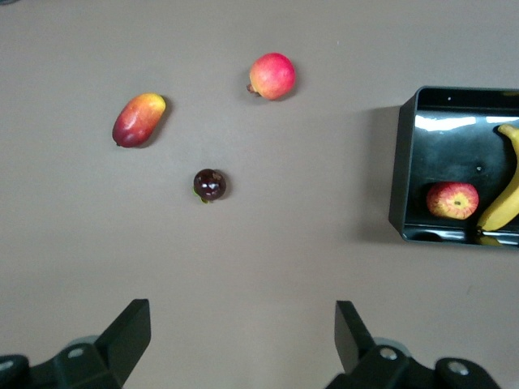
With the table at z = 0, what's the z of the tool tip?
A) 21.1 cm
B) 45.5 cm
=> B) 45.5 cm
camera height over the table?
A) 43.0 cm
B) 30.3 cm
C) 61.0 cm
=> C) 61.0 cm
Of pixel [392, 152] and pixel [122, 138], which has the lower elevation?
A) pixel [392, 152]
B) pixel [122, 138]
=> A) pixel [392, 152]
